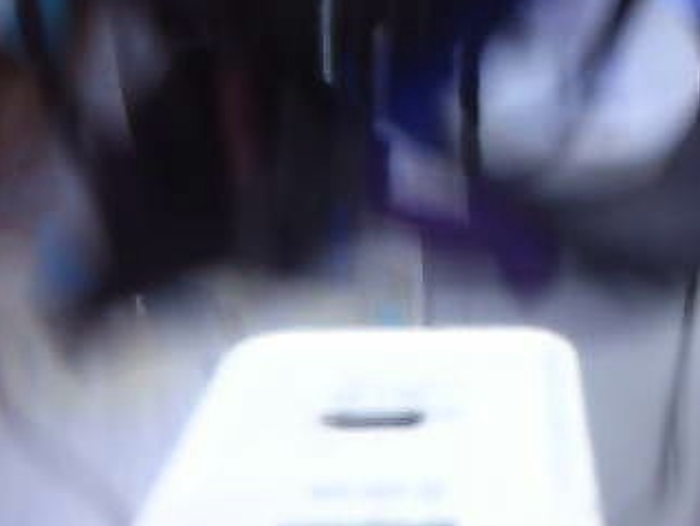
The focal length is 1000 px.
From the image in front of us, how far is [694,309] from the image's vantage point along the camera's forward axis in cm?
58.9

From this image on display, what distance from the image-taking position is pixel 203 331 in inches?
21.61

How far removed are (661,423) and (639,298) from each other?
0.083 meters

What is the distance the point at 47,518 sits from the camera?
0.488 metres

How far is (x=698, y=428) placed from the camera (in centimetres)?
54.1

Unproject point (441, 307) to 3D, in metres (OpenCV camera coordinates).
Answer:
(0.052, 0.026, 0.580)

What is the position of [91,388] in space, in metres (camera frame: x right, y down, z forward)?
(-0.124, 0.060, 0.525)

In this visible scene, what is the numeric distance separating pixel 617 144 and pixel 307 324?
0.659 feet

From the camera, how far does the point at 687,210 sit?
577mm

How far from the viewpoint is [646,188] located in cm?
58.5

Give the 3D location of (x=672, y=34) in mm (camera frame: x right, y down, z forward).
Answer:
(203, -145, 604)

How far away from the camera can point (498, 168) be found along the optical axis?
567 mm

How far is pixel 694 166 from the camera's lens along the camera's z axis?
60.1cm

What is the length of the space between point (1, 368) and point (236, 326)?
0.112 metres

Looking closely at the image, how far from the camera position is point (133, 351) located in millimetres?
540
